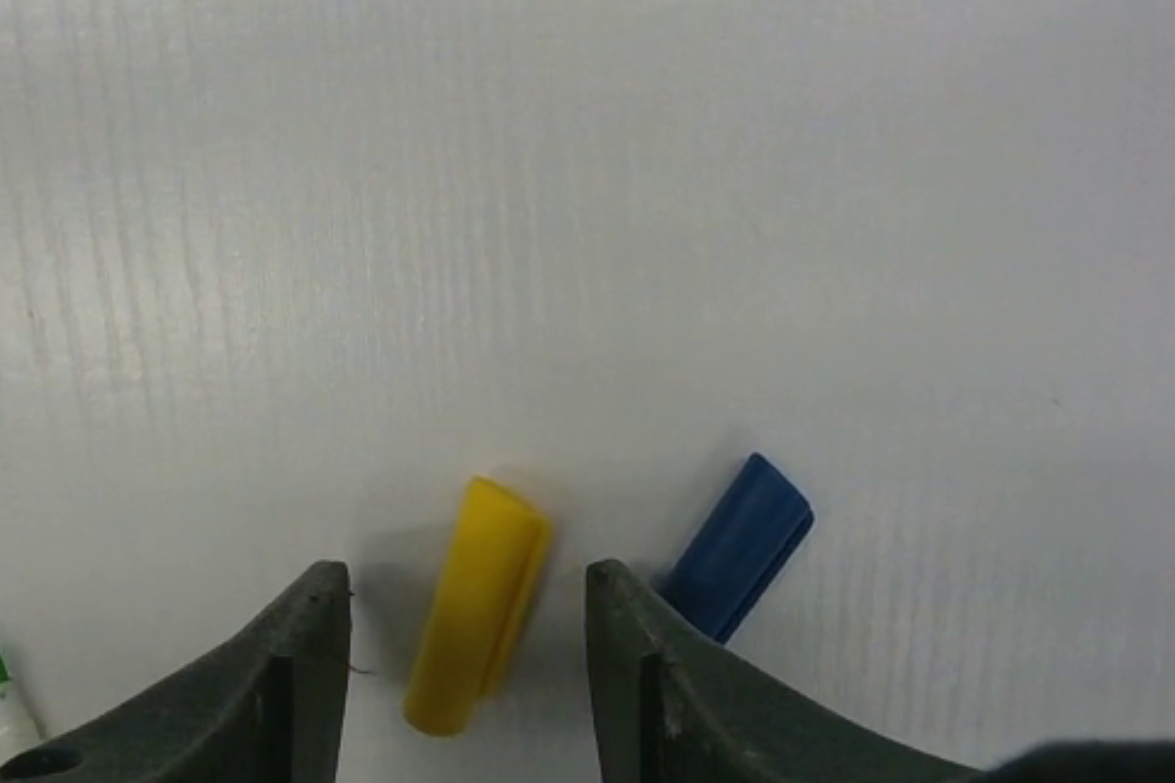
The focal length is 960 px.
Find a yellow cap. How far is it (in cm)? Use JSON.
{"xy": [497, 550], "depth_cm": 14.7}
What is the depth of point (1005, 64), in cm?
13.0
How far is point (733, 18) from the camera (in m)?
0.13
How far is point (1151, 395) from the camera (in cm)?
13.8
